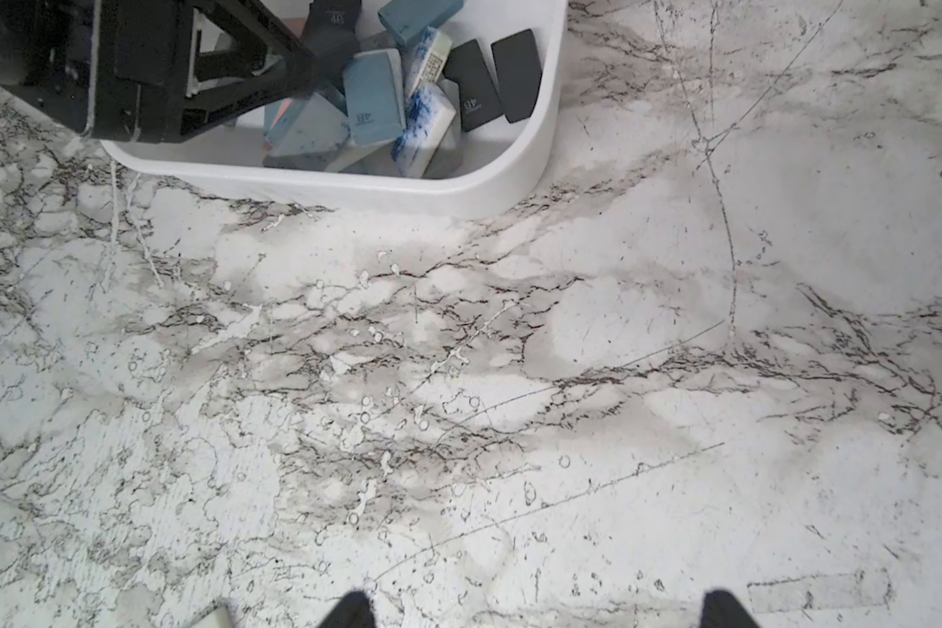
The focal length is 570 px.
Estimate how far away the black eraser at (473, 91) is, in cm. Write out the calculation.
Real size ≈ 4.7 cm
Edges: (458, 46), (484, 123)
Apparent size = √((484 − 458)² + (123 − 46)²) = 81 px
Depth = focal length × real size / apparent size = 570 × 4.7 / 81 = 33.1 cm
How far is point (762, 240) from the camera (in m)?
0.286
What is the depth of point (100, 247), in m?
0.360
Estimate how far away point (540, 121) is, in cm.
24.7
